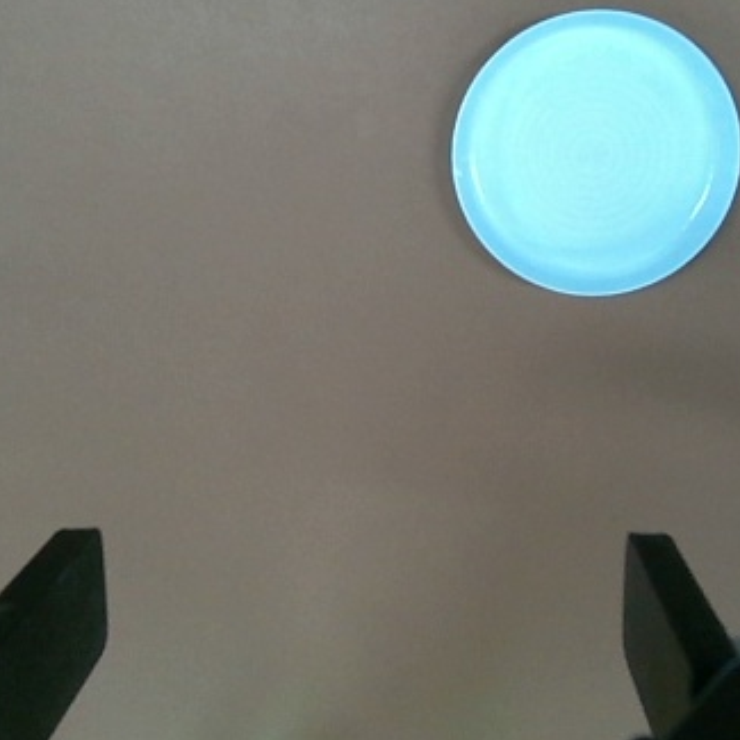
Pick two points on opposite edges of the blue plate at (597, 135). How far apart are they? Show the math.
Real size ≈ 18.7 cm
Edge pixels: (597, 10), (597, 294)
Size in the image = 294 - 10 = 284 px
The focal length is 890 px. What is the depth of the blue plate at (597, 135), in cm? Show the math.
Depth = focal length · real size / size in the image = 890 · 18.7 / 284 = 58.6 cm
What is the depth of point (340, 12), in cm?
59.3
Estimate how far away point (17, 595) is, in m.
0.13
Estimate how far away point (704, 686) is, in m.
0.11
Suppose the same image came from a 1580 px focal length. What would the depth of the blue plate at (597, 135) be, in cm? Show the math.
Depth = focal length · real size / size in the image = 1580 · 18.7 / 284 = 104.0 cm
